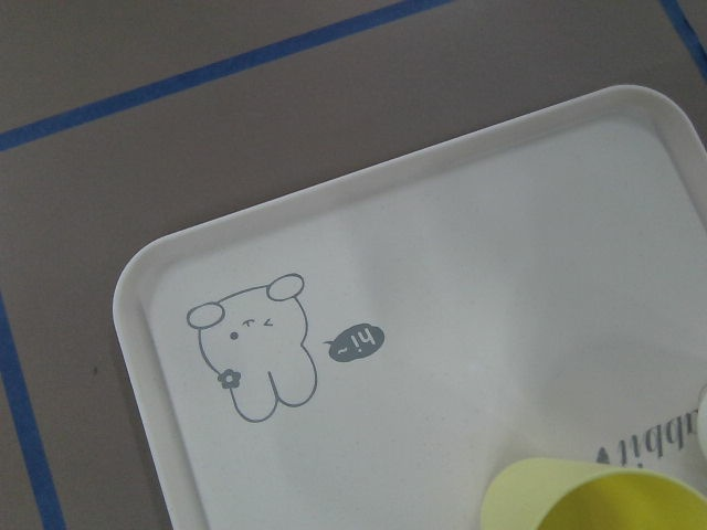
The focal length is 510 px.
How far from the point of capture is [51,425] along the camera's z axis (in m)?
0.24

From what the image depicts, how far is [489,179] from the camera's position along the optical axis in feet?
0.89

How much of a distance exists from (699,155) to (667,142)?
0.02m

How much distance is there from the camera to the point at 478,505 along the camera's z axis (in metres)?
0.24

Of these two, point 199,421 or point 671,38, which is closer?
point 199,421

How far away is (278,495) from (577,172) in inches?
8.73

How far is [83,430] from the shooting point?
24.5 cm

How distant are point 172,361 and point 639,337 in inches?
9.11

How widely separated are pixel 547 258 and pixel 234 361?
0.17m

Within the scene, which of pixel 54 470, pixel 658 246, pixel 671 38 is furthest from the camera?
pixel 671 38

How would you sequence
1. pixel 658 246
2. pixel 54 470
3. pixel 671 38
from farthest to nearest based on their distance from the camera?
pixel 671 38 → pixel 658 246 → pixel 54 470

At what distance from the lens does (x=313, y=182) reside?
270mm

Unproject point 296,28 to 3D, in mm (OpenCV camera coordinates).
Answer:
(-32, -133, 286)

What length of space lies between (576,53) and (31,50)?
0.987 ft

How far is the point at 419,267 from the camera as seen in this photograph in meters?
0.26

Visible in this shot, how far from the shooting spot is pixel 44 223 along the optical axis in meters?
0.26

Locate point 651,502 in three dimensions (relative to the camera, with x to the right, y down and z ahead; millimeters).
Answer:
(120, 95, 206)

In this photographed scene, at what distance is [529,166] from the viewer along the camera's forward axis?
0.894ft

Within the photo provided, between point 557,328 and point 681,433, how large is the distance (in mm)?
77

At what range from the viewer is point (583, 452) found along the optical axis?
247mm

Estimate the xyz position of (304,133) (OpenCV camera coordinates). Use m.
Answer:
(-0.026, -0.072, 0.274)

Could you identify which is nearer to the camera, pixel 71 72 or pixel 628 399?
pixel 628 399

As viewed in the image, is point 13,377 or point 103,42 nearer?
point 13,377
